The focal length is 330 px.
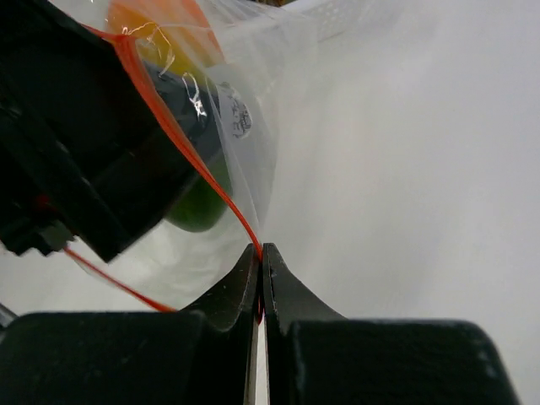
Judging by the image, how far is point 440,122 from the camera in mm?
370

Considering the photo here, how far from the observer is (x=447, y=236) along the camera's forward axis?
13.08 inches

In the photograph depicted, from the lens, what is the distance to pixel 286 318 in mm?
71

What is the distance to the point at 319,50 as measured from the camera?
0.42 m

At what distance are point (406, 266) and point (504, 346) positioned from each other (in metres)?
0.11

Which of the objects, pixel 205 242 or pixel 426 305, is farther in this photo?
pixel 205 242

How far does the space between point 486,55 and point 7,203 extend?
18.95 inches

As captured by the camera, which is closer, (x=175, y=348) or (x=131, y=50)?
(x=175, y=348)

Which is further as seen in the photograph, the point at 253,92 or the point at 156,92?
the point at 253,92

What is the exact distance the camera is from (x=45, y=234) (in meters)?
0.10

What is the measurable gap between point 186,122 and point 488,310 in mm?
327

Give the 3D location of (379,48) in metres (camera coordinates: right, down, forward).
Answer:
(0.136, -0.195, 0.408)

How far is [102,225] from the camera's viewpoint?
9.6 centimetres

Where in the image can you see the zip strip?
[210, 181]

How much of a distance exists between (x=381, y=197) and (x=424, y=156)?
68 mm

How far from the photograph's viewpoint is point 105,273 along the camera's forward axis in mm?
355

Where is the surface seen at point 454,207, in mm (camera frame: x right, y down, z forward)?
(191, 3, 340)

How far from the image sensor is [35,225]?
99 millimetres
